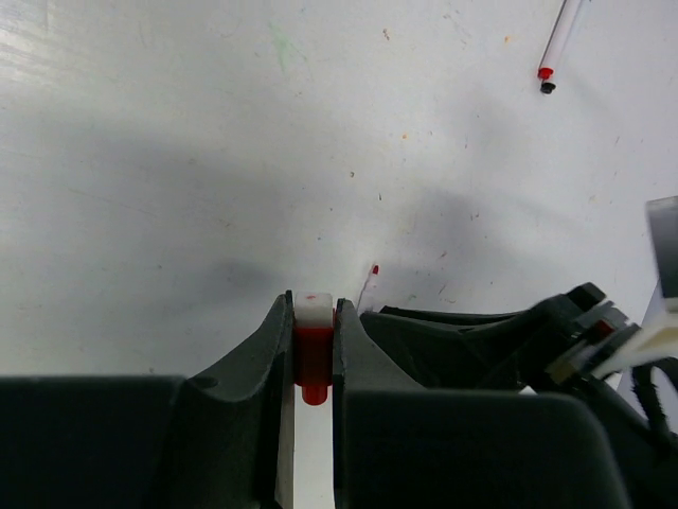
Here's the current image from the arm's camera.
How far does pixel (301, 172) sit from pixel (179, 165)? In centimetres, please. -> 6.1 centimetres
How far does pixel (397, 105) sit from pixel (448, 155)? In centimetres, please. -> 5.6 centimetres
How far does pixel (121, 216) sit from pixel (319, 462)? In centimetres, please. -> 20.5 centimetres
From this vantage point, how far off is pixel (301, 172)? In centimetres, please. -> 21.2 centimetres
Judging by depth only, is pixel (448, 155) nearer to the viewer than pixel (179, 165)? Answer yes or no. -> no
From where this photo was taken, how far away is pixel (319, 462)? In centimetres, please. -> 27.9 centimetres
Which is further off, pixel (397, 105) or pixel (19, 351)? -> pixel (397, 105)
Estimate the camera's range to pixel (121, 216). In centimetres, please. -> 16.9 centimetres
